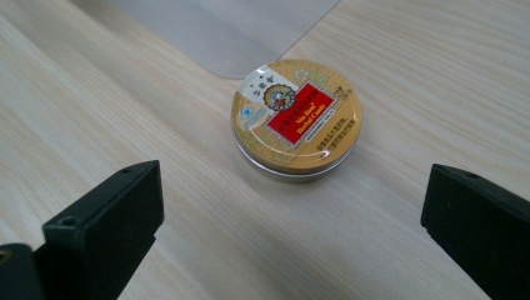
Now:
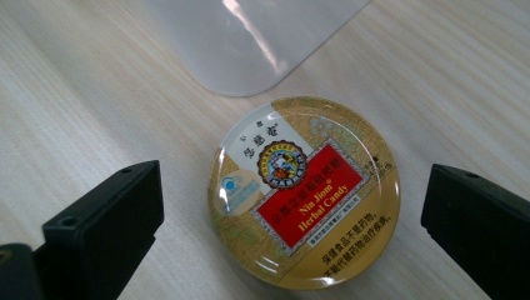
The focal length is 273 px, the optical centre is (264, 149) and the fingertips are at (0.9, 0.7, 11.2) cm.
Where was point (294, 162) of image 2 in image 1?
[287, 95]
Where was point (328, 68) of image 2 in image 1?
[300, 56]
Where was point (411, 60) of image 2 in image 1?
[355, 48]
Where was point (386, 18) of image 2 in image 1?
[334, 27]
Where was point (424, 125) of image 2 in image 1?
[371, 83]
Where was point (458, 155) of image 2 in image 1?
[398, 98]
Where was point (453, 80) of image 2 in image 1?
[384, 56]
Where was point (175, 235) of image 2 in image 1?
[204, 168]
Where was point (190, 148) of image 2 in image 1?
[210, 112]
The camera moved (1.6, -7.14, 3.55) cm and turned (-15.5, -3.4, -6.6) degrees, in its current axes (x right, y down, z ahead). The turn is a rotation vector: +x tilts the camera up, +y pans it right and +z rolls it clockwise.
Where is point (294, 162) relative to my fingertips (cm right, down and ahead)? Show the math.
Match in image 1: (287, 95)
Lens distortion: small
Corrected for the turn = (287, 95) rotated by (15.5, 3.4, 6.6) degrees = (318, 16)
Disparity in y = 16 - 162 = -146 px
Pixels from centre = 16 - 149 = -133 px
Depth = (focal length · move down - pixels from centre · move ahead) / disparity = (273 · (-7.14) - (-133) · 3.55) / (-146) = (-1949.22 - (-472.15)) / (-146) = -1477.07 / (-146) = 10.1 cm
Right of the camera = (x - centre x) · depth / focal length = (294 - 264) · 10.1 / 273 = 1.1 cm
Down from the camera = (y - centre y) · depth / focal length = (162 - 149) · 10.1 / 273 = 0.5 cm
Offset = (right, down, depth) - fingertips = (1.1, 0.5, 10.1) - (0.9, 0.7, 11.2) = (0.2, -0.2, -1.1) cm
If I closed now, would that point be between the fingertips? yes
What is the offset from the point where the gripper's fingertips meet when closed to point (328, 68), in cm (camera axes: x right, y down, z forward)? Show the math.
Match in image 1: (300, 56)
Lens distortion: small
Corrected for the turn = (300, 56) rotated by (15.5, 3.4, 6.6) degrees = (340, -32)
Disparity in y = -32 - 68 = -100 px
Pixels from centre = -32 - 149 = -181 px
Depth = (focal length · move down - pixels from centre · move ahead) / disparity = (273 · (-7.14) - (-181) · 3.55) / (-100) = (-1949.22 - (-642.55)) / (-100) = -1306.67 / (-100) = 13.1 cm
Right of the camera = (x - centre x) · depth / focal length = (328 - 264) · 13.1 / 273 = 3.1 cm
Down from the camera = (y - centre y) · depth / focal length = (68 - 149) · 13.1 / 273 = -3.9 cm
Offset = (right, down, depth) - fingertips = (3.1, -3.9, 13.1) - (0.9, 0.7, 11.2) = (2.2, -4.6, 1.9) cm
If I closed now, would that point be between the fingertips? no
